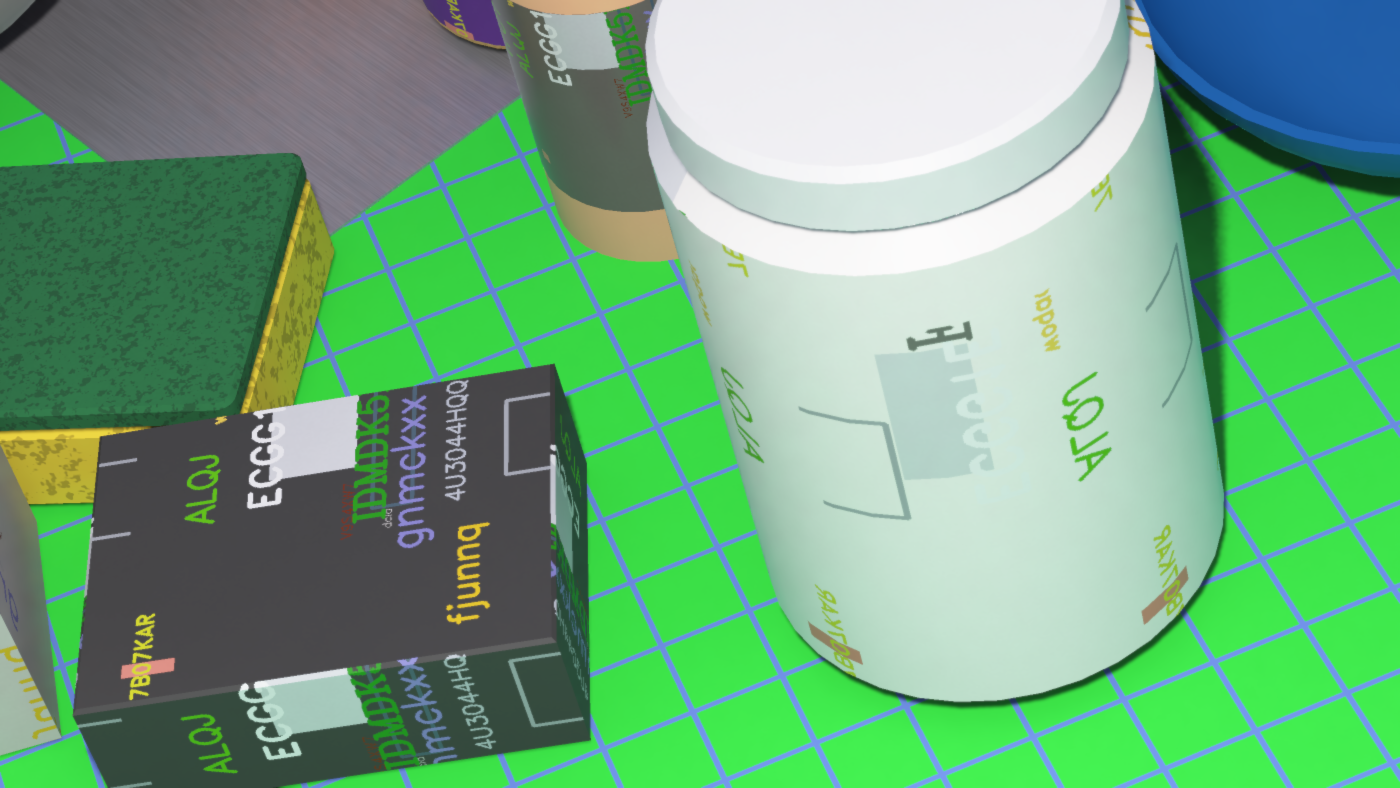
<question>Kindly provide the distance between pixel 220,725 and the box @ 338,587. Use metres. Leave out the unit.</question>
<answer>0.03</answer>
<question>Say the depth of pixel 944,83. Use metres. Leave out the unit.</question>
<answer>0.69</answer>
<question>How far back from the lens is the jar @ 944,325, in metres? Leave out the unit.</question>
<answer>0.69</answer>
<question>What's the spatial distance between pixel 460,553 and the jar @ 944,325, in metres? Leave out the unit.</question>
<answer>0.13</answer>
